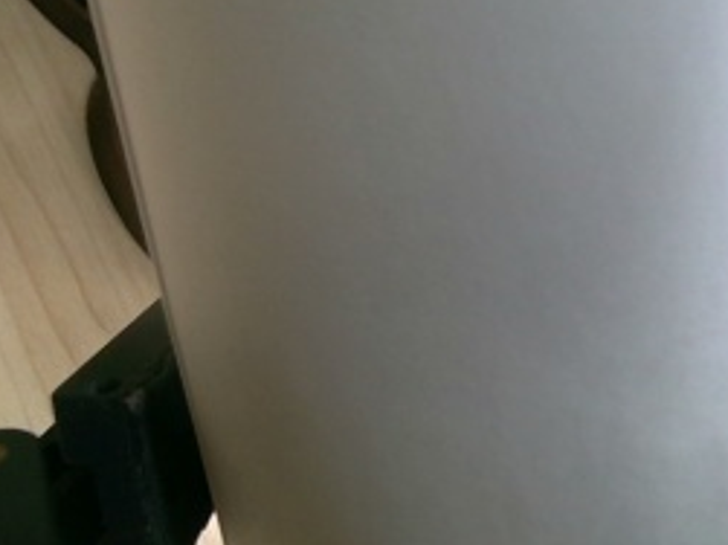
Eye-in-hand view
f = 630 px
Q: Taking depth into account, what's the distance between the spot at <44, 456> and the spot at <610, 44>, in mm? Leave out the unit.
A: 67
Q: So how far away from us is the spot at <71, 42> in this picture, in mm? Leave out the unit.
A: 243
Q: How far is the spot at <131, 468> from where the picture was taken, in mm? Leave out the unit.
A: 70
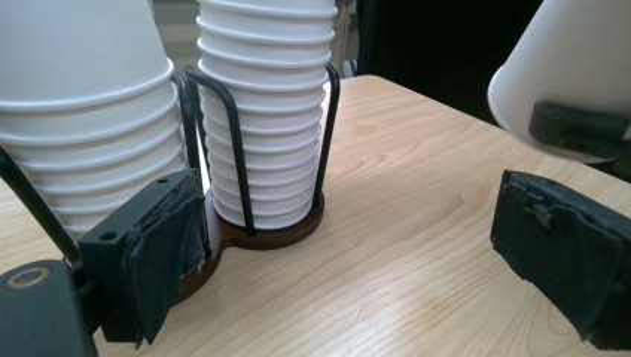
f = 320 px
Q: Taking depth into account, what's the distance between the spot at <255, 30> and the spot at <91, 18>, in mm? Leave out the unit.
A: 75
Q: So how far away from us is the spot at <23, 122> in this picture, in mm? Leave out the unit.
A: 130
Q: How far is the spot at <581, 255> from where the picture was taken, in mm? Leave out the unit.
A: 69
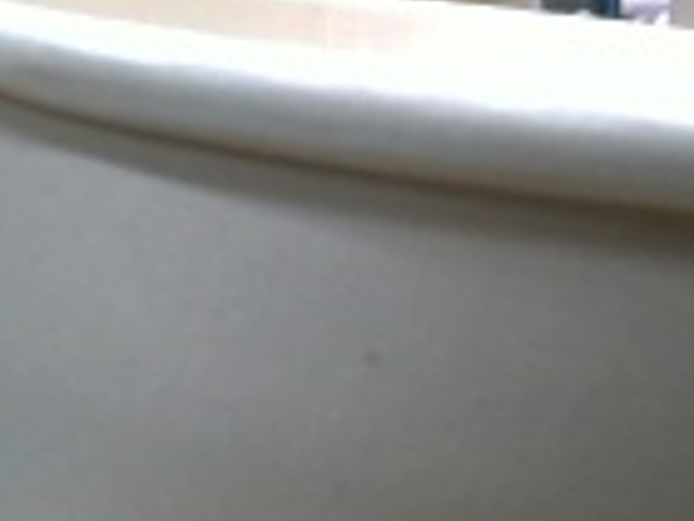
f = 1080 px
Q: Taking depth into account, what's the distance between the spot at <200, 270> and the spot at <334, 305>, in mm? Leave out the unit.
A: 6
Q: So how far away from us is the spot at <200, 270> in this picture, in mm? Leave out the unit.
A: 49
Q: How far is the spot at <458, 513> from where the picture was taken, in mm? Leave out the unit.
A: 51
